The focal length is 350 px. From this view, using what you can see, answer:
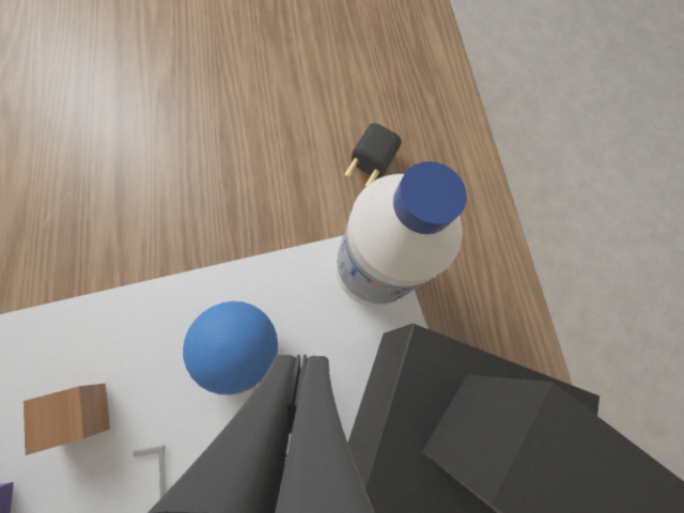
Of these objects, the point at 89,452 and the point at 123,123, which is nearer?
the point at 89,452

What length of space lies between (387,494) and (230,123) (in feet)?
0.946

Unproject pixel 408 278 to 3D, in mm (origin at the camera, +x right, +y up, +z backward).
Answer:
(34, -11, -179)

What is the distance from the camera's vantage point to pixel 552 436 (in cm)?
11.7

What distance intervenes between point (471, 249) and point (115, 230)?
0.280m

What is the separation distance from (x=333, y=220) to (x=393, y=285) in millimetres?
108

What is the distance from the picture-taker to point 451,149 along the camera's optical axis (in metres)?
0.318

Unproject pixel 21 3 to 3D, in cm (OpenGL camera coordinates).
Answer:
(-28.4, 22.5, -31.0)

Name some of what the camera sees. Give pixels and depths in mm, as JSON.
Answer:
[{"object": "box", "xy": [413, 414], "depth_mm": 176}, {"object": "block", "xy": [545, 453], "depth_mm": 115}, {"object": "ball", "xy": [230, 347], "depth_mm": 193}, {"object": "bottle", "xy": [401, 233], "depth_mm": 165}, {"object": "plug", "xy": [374, 152], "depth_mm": 278}, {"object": "cube", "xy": [64, 417], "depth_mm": 198}]

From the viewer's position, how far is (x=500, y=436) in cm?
12.7

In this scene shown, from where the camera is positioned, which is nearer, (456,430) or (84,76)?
(456,430)

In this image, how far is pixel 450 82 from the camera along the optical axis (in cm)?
34.0

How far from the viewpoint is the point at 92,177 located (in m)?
0.272

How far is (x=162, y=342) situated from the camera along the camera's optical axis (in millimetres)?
242

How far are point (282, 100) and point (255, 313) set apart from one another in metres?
0.200

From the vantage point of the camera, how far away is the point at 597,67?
152.9 cm

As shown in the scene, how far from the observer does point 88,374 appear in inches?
9.10

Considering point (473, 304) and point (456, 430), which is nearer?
point (456, 430)
